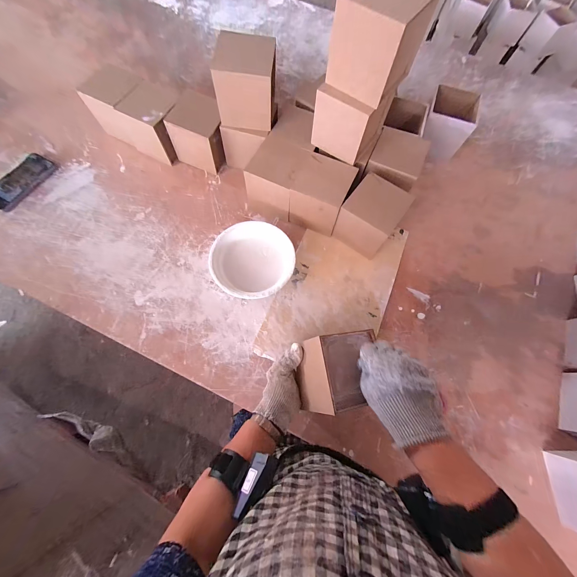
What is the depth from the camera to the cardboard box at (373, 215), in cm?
53.7
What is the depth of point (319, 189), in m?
0.498
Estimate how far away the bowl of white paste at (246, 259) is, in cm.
53.3
